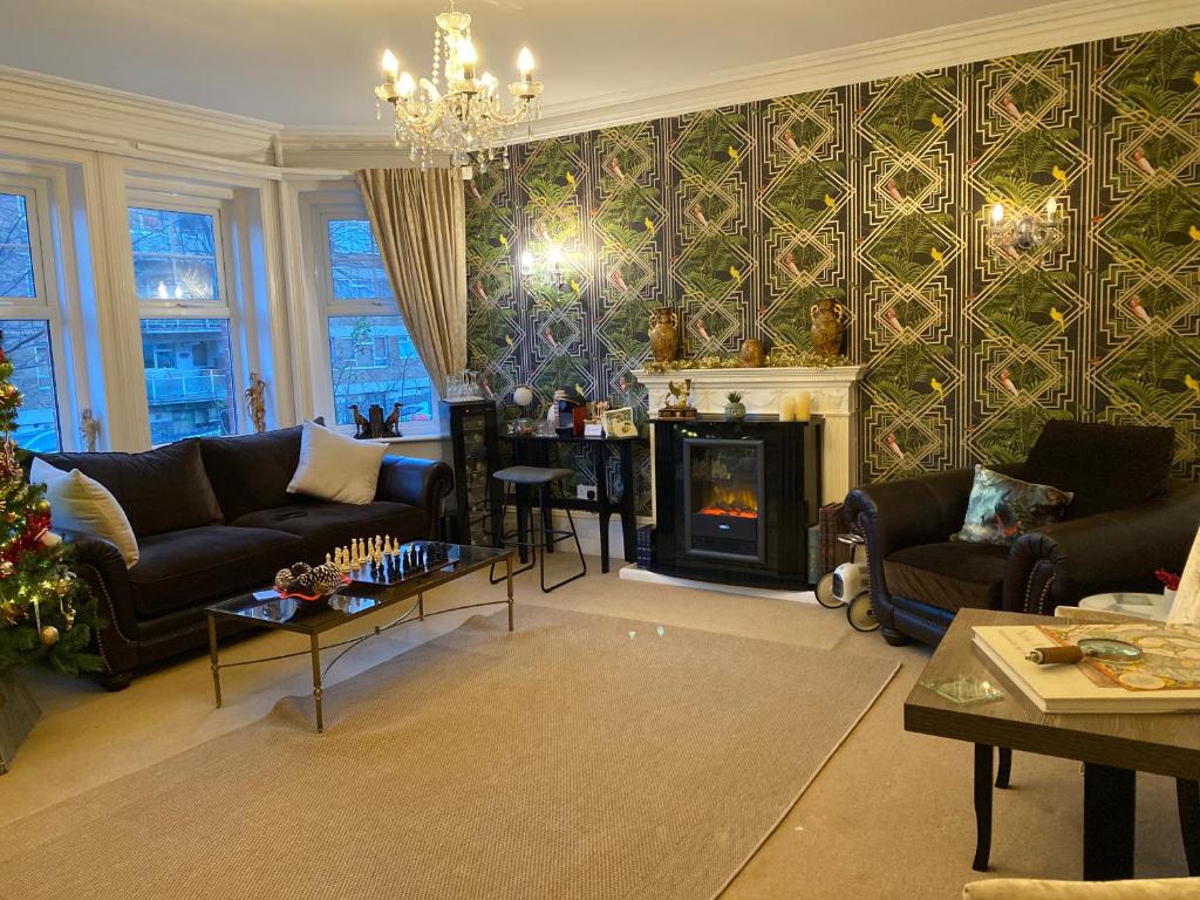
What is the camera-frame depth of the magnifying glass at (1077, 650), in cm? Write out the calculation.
Opposite edges: (1027, 654), (1140, 648)
Physical span across the view: about 20.2 cm
Apparent span = sqrt((1140 - 1027)^2 + (654 - 648)^2) = 113 px
Focal length: about 910 px
Depth = focal length * physical span / apparent span = 910 * 20.2 / 113 = 162.7 cm
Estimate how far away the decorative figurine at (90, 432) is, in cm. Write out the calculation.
Opposite edges: (90, 408), (92, 452)
Physical span across the view: about 23.2 cm
Apparent span = sqrt((92 - 90)^2 + (452 - 408)^2) = 44 px
Depth = focal length * physical span / apparent span = 910 * 23.2 / 44 = 479.8 cm
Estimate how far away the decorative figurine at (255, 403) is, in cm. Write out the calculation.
Opposite edges: (255, 373), (256, 432)
Physical span across the view: about 36.5 cm
Apparent span = sqrt((256 - 255)^2 + (432 - 373)^2) = 59 px
Depth = focal length * physical span / apparent span = 910 * 36.5 / 59 = 563.0 cm
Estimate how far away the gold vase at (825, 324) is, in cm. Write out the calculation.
Opposite edges: (828, 297), (828, 358)
Physical span across the view: about 31.1 cm
Apparent span = 358 - 297 = 61 px
Depth = focal length * physical span / apparent span = 910 * 31.1 / 61 = 464.0 cm
